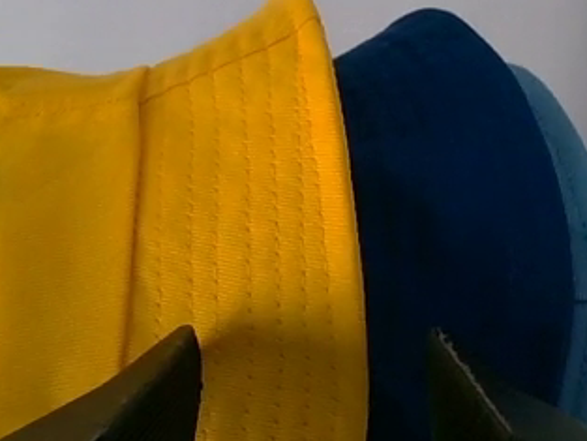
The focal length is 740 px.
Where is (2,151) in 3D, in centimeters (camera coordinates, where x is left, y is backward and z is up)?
(6.5, -16.7, 1.5)

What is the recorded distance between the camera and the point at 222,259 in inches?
5.78

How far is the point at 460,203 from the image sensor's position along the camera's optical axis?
149 mm

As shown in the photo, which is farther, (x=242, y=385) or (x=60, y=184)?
(x=60, y=184)

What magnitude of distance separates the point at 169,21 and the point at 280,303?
27.71 inches

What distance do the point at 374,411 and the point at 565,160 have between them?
66 mm

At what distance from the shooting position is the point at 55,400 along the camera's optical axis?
0.480 feet

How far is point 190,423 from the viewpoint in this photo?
0.429 ft

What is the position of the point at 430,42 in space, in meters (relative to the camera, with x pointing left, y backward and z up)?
(-0.031, -0.168, 0.041)

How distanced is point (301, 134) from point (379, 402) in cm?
5.6

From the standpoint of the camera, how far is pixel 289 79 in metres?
0.16

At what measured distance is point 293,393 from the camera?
0.444 feet

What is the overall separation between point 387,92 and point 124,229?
0.07 m

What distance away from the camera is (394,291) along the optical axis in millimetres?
147

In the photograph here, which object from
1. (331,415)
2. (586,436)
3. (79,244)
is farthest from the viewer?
(79,244)

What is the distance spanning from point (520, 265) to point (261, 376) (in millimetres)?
55

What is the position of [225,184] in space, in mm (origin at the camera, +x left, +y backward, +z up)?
(14, -152, 7)

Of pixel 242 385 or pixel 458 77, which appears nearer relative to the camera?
pixel 242 385

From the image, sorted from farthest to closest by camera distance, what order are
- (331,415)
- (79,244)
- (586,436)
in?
(79,244), (331,415), (586,436)

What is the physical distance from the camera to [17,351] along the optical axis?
148mm

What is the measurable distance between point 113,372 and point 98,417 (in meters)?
0.05

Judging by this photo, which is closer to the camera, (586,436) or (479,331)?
(586,436)

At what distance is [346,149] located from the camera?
0.14 metres
